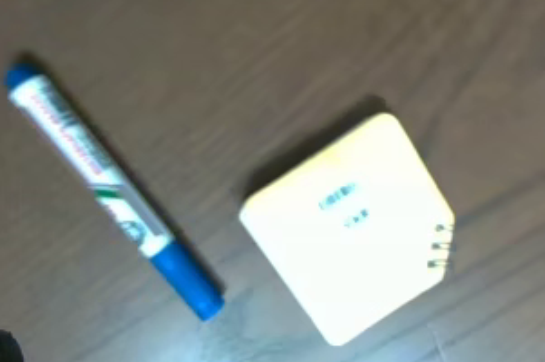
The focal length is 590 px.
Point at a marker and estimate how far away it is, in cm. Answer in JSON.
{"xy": [35, 98], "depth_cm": 25.0}
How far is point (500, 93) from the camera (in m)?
0.285
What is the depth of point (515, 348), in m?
0.295
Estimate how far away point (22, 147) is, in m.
0.265
